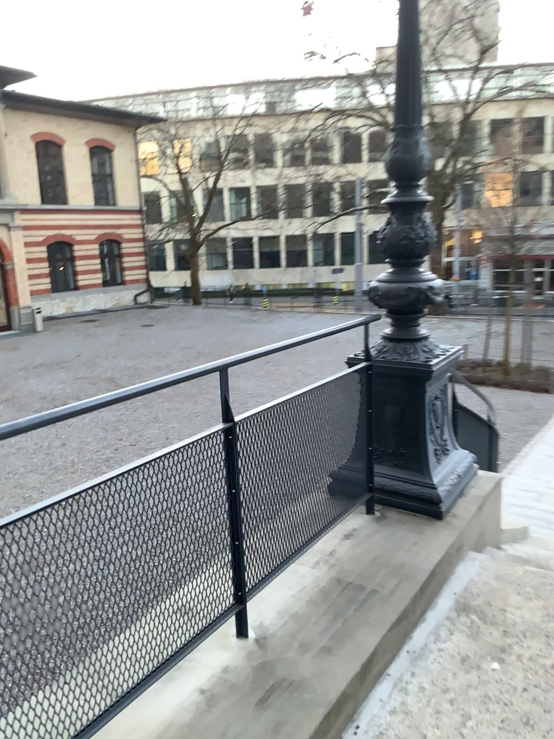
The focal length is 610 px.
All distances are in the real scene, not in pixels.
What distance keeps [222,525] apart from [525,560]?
1680 mm

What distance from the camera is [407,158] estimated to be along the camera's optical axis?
2.96m

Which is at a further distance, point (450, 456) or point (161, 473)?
point (450, 456)

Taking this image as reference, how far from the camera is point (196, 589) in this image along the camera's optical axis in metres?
2.01

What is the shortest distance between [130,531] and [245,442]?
574 millimetres

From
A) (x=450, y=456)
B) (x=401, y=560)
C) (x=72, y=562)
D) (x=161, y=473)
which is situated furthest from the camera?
(x=450, y=456)

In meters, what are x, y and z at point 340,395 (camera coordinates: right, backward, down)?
(0.29, -2.74, 0.15)

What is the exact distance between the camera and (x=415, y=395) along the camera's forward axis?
3102 mm

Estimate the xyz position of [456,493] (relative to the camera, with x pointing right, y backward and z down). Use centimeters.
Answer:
(94, -317, 69)

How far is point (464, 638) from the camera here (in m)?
2.37

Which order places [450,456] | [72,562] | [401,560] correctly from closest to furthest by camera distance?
[72,562] < [401,560] < [450,456]

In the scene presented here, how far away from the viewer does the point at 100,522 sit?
5.32 feet

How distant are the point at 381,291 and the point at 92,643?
6.76 feet

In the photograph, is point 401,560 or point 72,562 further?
point 401,560

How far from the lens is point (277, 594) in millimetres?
2420

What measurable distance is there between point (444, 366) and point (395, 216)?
35.3 inches

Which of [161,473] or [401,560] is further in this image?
[401,560]

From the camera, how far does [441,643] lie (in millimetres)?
2336

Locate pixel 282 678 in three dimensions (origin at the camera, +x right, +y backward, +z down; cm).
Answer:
(2, -199, 103)

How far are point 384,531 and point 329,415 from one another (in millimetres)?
675

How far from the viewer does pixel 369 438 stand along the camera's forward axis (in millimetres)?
3029

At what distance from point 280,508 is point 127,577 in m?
0.80

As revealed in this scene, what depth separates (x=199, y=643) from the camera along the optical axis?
2129mm
